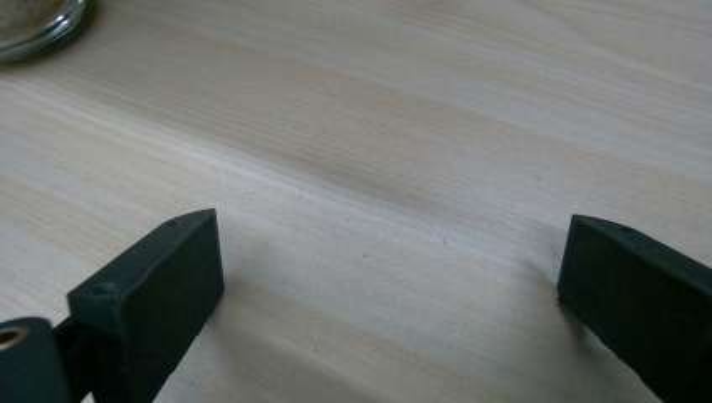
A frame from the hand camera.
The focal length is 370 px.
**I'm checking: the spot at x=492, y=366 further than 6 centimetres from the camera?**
yes

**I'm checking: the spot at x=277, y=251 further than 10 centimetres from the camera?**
yes

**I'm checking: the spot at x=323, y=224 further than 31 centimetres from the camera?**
no

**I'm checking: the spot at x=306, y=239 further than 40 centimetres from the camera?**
no

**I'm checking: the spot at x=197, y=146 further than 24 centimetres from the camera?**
no

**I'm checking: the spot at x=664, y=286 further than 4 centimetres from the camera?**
yes

